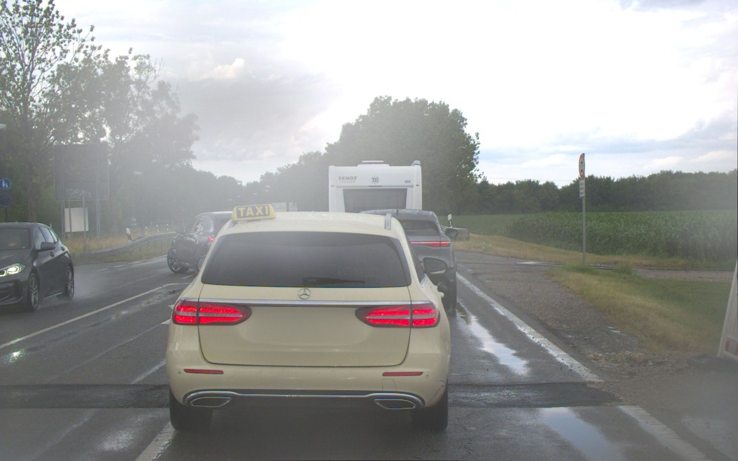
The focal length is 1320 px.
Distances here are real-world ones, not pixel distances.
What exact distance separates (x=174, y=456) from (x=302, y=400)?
865 millimetres

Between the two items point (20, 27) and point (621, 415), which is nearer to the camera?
point (621, 415)

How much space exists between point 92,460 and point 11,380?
416 centimetres

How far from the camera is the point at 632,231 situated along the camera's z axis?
5192cm

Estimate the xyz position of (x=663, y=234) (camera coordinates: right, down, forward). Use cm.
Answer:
(1047, 32, 4647)

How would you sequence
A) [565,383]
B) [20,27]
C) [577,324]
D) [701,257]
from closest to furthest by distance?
[565,383] → [577,324] → [701,257] → [20,27]

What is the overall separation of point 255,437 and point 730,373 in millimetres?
5645

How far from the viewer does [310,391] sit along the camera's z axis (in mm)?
7651

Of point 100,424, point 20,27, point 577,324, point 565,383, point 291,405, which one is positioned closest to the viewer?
point 291,405

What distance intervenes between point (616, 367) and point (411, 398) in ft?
18.6

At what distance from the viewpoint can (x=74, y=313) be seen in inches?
781

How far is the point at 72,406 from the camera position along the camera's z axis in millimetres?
10129

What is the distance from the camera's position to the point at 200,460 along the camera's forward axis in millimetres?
7656

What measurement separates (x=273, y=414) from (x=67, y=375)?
499cm

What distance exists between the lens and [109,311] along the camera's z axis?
20.0 metres

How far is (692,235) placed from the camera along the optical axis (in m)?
43.1

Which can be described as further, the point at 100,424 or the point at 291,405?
the point at 100,424

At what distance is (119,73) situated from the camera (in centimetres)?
6207

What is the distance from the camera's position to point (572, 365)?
499 inches

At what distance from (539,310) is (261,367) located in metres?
13.1

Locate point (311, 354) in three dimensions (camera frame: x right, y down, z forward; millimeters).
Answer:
(-324, 747, 7692)

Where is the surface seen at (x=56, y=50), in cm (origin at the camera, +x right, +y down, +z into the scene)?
(-1454, -815, 6170)

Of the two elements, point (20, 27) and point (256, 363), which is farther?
point (20, 27)
